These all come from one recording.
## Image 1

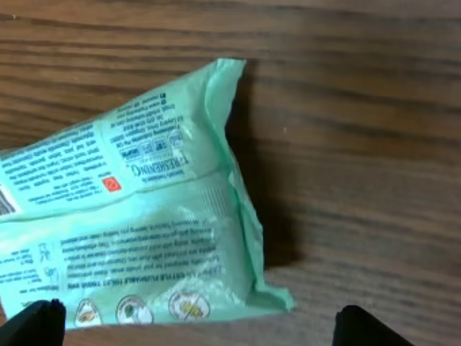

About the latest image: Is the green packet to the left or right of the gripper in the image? left
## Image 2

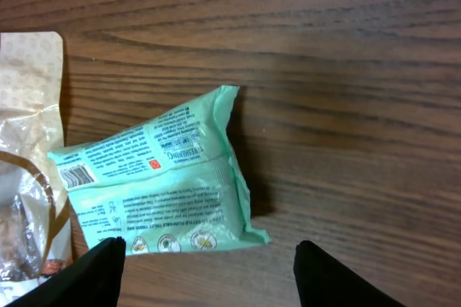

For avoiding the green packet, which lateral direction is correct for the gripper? right
